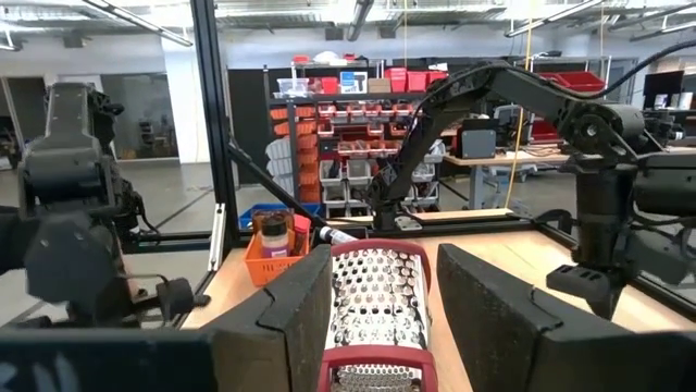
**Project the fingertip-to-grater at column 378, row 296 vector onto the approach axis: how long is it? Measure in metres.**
0.240

